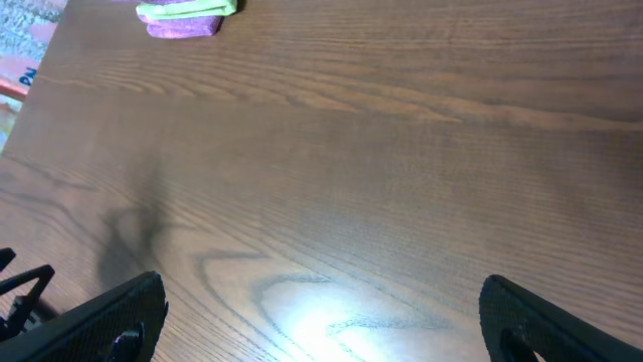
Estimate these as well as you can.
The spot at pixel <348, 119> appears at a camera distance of 0.361 metres.
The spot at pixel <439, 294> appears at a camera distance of 0.279 metres.
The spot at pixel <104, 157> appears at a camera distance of 0.553 metres.
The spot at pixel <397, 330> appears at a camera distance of 0.287 metres.
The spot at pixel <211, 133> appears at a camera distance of 0.451 metres.
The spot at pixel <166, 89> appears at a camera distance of 0.523 metres.
